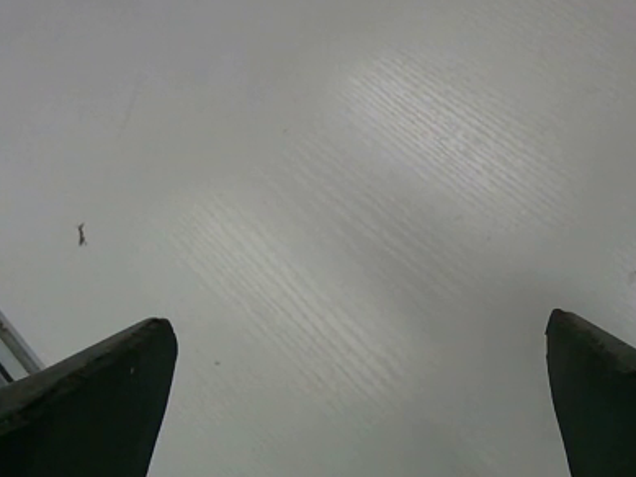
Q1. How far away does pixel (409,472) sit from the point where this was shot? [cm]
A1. ~28.5 cm.

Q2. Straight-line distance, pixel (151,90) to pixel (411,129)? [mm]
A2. ~155 mm.

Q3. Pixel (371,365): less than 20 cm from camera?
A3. No.

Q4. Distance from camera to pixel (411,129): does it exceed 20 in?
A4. No.

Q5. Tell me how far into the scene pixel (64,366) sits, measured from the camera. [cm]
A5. ~11.5 cm.

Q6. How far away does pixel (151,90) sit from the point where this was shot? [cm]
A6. ~37.1 cm.

